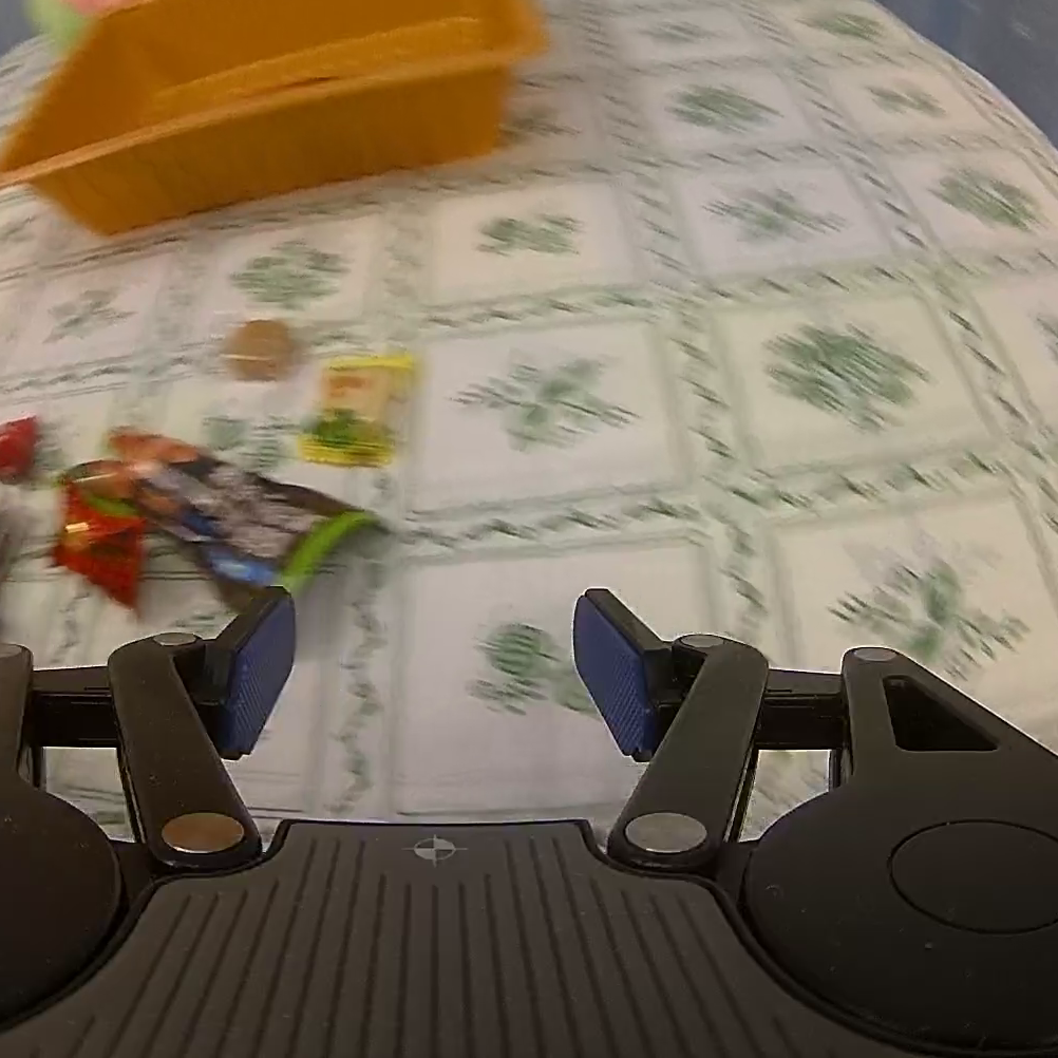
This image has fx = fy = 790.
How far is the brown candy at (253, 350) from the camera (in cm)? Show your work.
Actual size ≈ 2.8 cm
Edge pixels: (223, 350), (297, 350)
Apparent size = 297 − 223 = 74 px
Depth = focal length × actual size ÷ apparent size = 790 × 2.8 ÷ 74 = 29.9 cm
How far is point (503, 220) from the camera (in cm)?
31.4
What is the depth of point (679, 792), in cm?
6.2
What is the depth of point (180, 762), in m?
0.067
